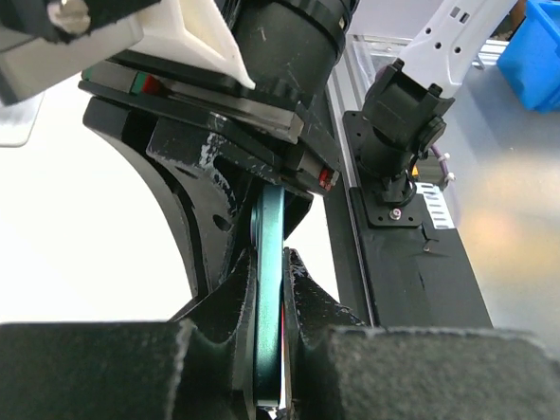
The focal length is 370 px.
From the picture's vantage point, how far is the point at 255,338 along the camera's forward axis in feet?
0.315

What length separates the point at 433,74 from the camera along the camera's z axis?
365 millimetres

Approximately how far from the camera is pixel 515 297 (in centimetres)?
43.3

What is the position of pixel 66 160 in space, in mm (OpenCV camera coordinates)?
(-257, -59, 442)

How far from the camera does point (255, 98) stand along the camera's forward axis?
106mm

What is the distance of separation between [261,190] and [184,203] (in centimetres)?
3.8

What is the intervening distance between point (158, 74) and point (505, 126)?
0.646m

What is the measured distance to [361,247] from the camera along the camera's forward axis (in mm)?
438

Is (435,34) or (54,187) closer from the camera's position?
(435,34)

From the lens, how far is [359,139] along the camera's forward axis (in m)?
0.525

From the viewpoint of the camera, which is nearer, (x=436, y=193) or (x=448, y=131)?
(x=436, y=193)

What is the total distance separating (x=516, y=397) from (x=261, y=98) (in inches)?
3.63

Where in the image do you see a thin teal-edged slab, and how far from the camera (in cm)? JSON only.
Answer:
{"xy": [272, 213], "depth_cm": 11.8}

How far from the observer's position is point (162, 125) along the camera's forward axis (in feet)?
0.361

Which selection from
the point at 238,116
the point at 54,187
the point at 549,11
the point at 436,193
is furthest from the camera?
the point at 549,11

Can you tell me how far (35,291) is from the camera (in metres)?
0.354

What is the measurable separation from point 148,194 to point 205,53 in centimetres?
36.5

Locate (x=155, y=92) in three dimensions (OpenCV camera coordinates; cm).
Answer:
(-3.8, -3.6, 11.4)
